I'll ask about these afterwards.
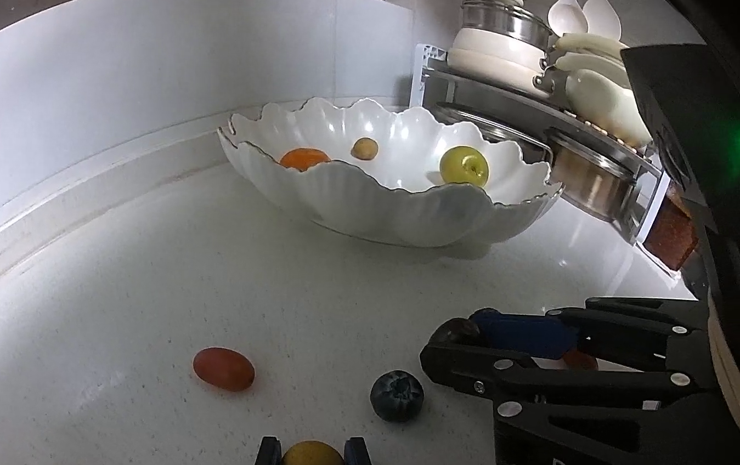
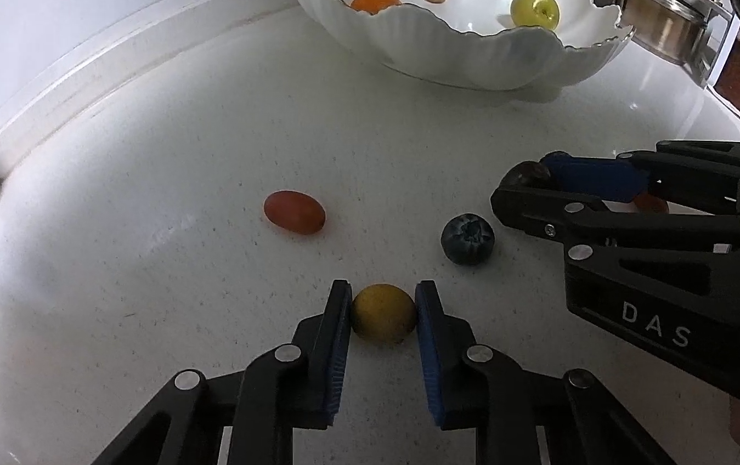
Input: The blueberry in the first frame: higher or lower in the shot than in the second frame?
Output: lower
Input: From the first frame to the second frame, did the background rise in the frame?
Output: yes
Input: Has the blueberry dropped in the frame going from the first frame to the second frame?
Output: no
